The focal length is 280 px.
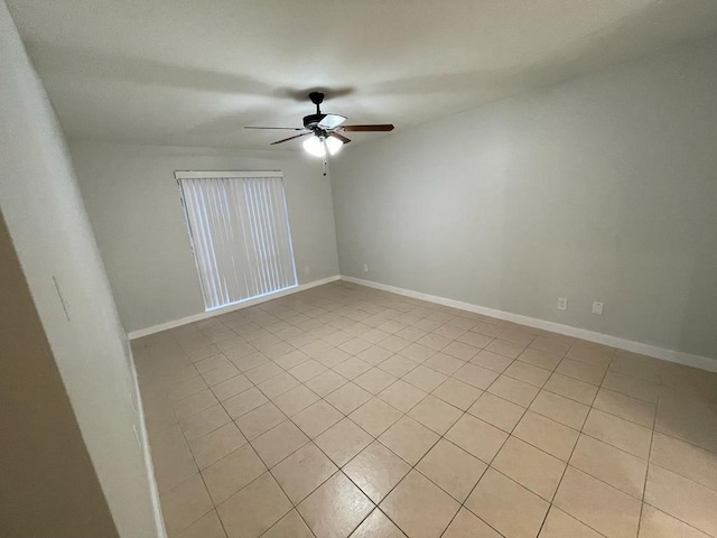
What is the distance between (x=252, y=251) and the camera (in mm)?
4348

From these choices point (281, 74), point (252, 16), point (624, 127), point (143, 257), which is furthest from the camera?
point (143, 257)

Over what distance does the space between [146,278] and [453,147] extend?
13.4 ft

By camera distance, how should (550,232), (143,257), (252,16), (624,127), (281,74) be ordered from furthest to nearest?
1. (143,257)
2. (550,232)
3. (624,127)
4. (281,74)
5. (252,16)

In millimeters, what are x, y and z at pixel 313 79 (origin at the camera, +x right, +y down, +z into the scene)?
(-323, -1354, 2012)

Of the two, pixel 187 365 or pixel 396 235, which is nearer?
pixel 187 365

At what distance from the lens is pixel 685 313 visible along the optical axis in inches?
87.0

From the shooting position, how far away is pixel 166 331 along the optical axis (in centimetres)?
370

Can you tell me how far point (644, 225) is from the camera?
2.29 m

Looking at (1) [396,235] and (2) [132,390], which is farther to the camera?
(1) [396,235]

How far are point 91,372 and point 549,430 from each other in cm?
229

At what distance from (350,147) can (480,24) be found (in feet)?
10.2

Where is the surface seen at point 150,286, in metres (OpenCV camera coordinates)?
(-2.64, 0.22, 3.58)

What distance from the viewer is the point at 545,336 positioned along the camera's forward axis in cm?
286

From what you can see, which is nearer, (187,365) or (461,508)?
(461,508)

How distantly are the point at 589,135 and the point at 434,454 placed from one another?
281 cm

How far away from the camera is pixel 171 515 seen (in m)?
1.45

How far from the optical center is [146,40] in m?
1.44

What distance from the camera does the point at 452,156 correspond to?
335cm

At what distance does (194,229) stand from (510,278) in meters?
4.01

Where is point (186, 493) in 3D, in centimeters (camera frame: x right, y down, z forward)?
(-95, 124, 156)

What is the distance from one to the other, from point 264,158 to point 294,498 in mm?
4173

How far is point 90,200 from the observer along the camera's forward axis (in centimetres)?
313
